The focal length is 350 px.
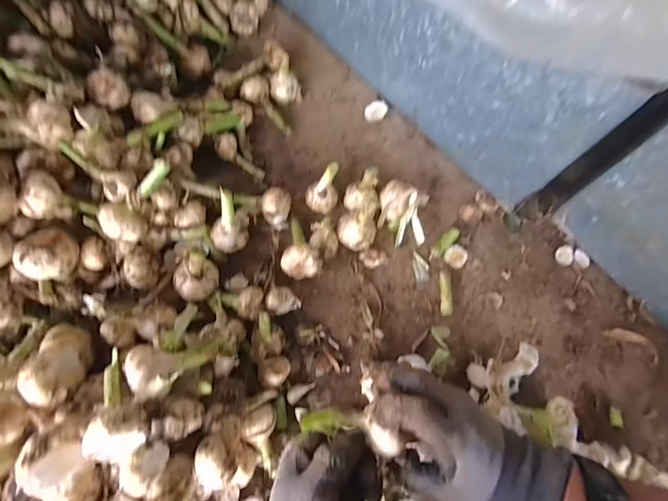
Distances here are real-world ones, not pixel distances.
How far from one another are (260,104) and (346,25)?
0.729 feet

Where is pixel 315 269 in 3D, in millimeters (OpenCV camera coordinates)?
(-27, 29, 527)

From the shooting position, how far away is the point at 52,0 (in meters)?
0.50

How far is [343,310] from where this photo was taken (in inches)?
21.50

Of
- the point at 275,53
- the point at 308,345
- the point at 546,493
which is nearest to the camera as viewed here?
the point at 546,493

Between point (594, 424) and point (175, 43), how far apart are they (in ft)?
3.00

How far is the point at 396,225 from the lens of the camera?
59.3cm

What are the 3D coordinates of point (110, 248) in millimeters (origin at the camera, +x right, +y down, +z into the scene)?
(-303, -2, 476)

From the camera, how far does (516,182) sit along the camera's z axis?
586mm

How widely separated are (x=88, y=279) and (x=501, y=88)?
63.6 centimetres

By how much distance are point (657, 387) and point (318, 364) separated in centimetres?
53.2

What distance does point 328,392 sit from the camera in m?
0.50

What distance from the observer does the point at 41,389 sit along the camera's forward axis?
1.199 feet

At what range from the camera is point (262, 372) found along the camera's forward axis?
46.5 cm

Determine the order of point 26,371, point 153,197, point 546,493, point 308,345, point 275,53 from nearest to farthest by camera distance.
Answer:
point 546,493 < point 26,371 < point 153,197 < point 308,345 < point 275,53

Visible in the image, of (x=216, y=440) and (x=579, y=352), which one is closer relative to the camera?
(x=216, y=440)

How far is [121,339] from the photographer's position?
0.46m

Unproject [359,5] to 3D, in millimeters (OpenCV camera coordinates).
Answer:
(43, -425, 609)

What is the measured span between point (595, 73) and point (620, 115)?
0.203 ft

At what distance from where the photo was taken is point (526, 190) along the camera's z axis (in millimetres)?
582

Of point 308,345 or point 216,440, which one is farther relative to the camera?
point 308,345

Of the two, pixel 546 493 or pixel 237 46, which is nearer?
pixel 546 493

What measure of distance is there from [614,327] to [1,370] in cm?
87.6
